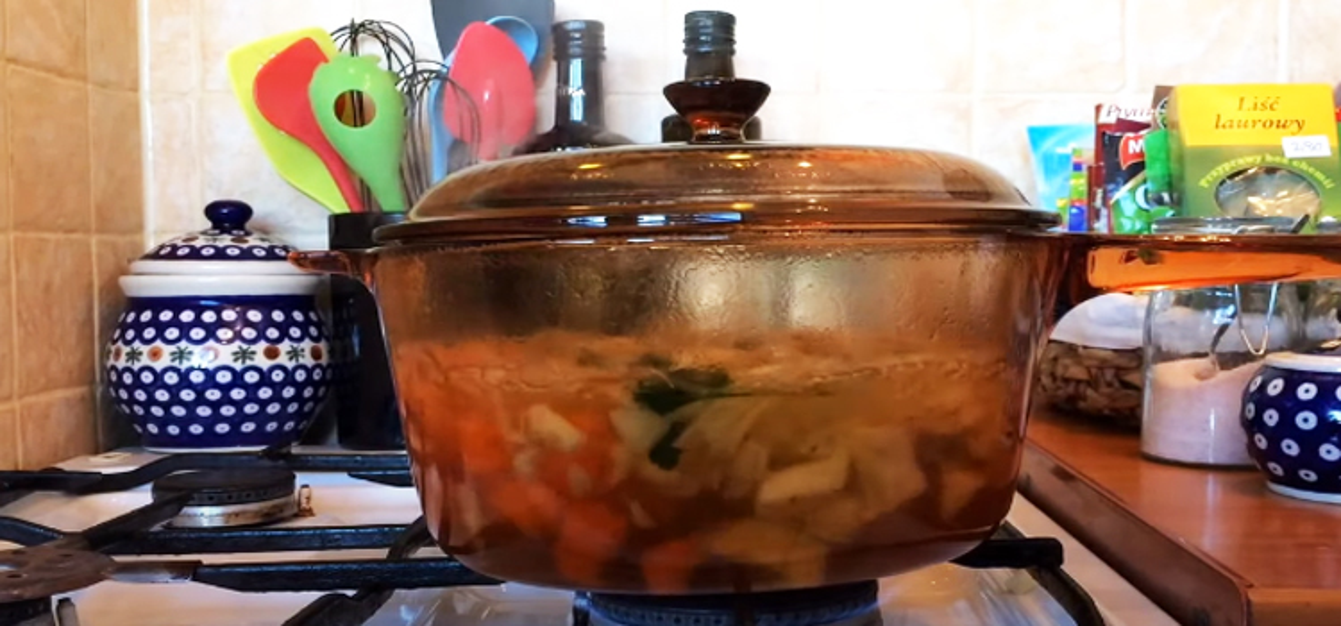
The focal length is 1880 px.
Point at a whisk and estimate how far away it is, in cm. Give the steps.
Location: (417, 102)
Endpoints: (371, 20), (449, 170)
Size in the image = sqrt((449 - 371)^2 + (170 - 20)^2) = 169 px
Actual size ≈ 10.2 cm
Depth = focal length * actual size / size in the image = 1880 * 10.2 / 169 = 113.5 cm
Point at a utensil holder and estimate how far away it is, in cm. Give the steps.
Location: (362, 347)
Endpoints: (351, 213), (369, 449)
Size in the image = sqrt((369 - 351)^2 + (449 - 213)^2) = 237 px
Actual size ≈ 13.6 cm
Depth = focal length * actual size / size in the image = 1880 * 13.6 / 237 = 107.9 cm
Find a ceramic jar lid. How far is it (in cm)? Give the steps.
Location: (219, 262)
Endpoints: (122, 276), (317, 276)
Size in the image = 317 - 122 = 195 px
Actual size ≈ 11.0 cm
Depth = focal length * actual size / size in the image = 1880 * 11.0 / 195 = 106.1 cm
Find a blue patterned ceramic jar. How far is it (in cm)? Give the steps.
Location: (219, 342)
Endpoints: (210, 449), (231, 201)
Size in the image = sqrt((231 - 210)^2 + (449 - 201)^2) = 249 px
Actual size ≈ 14.0 cm
Depth = focal length * actual size / size in the image = 1880 * 14.0 / 249 = 105.7 cm
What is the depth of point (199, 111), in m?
1.144
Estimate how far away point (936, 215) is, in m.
0.680
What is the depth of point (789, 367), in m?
0.672
